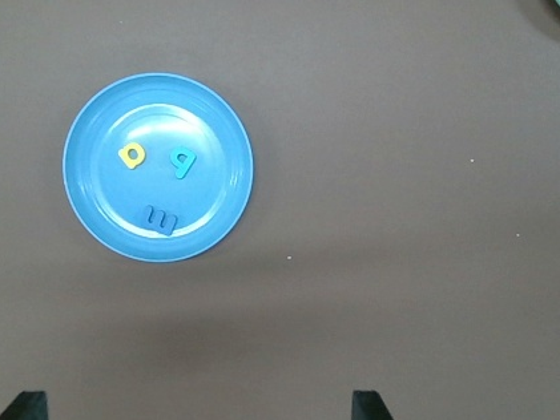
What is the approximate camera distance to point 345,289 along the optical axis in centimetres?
59.3

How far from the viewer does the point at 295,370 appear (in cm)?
59.7

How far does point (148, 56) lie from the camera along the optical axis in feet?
1.759

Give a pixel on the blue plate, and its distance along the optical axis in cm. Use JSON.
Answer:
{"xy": [204, 122], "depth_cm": 54.7}

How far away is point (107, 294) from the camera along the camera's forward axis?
0.559 m

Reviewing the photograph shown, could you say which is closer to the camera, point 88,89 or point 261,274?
point 88,89

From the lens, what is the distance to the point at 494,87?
23.16 inches

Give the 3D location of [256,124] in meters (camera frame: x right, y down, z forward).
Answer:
(-0.027, -0.093, 0.559)

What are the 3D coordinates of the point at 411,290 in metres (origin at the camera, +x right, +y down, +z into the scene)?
(0.149, 0.092, 0.604)

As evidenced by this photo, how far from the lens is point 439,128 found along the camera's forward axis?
586 mm

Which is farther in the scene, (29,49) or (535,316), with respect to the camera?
(535,316)

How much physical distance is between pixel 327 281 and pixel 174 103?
0.260 meters

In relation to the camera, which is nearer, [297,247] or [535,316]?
[297,247]

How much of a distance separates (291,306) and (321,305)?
0.110 feet

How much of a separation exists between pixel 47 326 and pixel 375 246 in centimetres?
37.9

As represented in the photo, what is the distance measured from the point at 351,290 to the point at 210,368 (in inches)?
7.23

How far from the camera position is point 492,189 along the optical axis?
0.602 meters

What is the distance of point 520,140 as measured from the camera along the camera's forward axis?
23.59 inches
